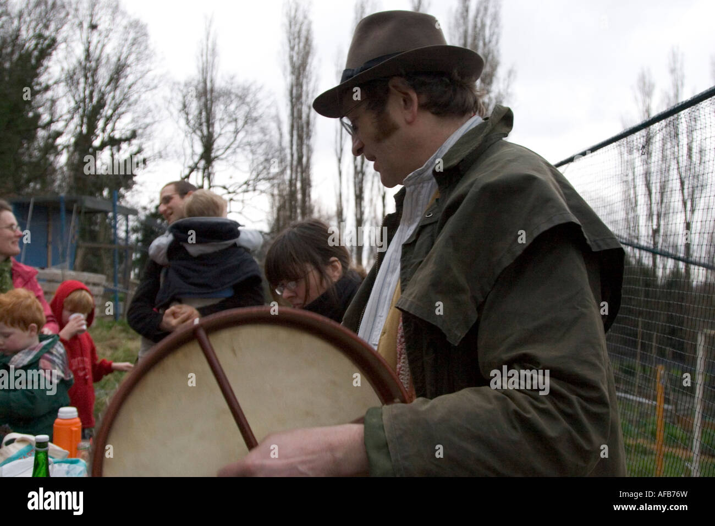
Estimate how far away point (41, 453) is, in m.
1.971
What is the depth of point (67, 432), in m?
2.342
